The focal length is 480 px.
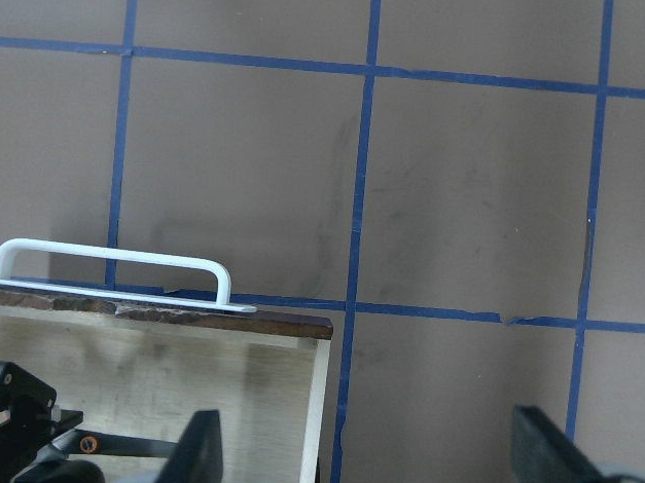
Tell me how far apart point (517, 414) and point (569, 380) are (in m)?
0.411

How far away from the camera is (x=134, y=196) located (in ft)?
1.584

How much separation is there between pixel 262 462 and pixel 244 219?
0.748 ft

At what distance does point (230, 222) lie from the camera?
1.587 ft

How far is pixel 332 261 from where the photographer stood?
485 millimetres

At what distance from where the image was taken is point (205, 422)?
13.5 centimetres

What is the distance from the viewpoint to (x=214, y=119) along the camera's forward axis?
1.575 ft

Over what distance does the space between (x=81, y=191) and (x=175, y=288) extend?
0.135 metres

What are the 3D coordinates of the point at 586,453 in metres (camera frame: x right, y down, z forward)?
(0.277, 0.223, 0.492)

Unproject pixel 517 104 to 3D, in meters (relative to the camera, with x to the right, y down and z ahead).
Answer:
(0.199, -0.140, 0.480)

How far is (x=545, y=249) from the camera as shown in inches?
19.09

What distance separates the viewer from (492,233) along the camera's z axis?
48.4 cm

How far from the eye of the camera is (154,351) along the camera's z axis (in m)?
0.372

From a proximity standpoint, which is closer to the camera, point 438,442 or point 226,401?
point 226,401

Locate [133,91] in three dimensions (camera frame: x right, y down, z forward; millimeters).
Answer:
(-190, -150, 479)

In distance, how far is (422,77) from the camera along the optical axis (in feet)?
1.572

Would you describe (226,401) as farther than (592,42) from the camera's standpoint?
No

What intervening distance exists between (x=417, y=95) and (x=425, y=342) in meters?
0.253

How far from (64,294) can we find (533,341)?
1.413 ft

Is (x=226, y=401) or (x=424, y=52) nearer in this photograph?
(x=226, y=401)

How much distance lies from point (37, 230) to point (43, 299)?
0.212 metres
